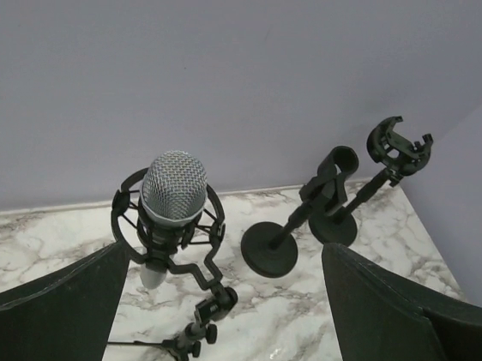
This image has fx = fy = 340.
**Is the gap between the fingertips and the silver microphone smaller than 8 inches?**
Yes

